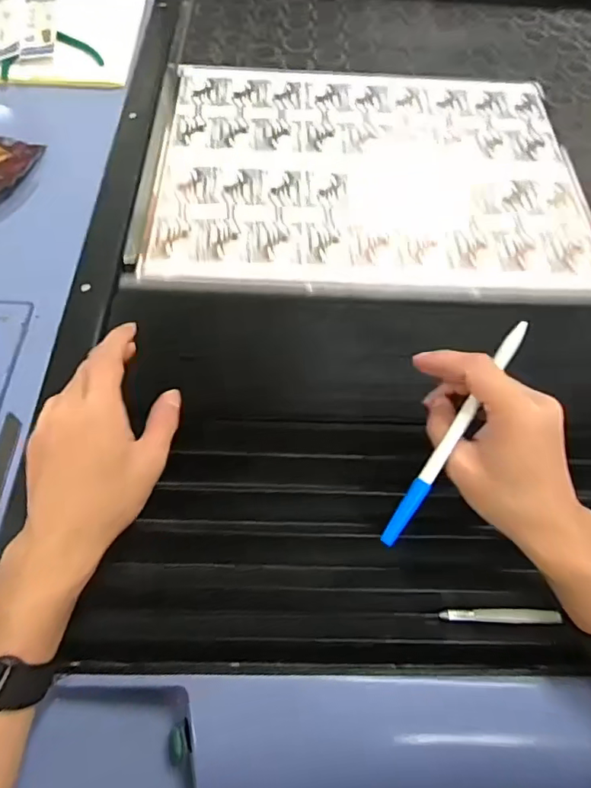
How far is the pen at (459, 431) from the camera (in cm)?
33.6
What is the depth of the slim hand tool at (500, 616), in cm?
37.6
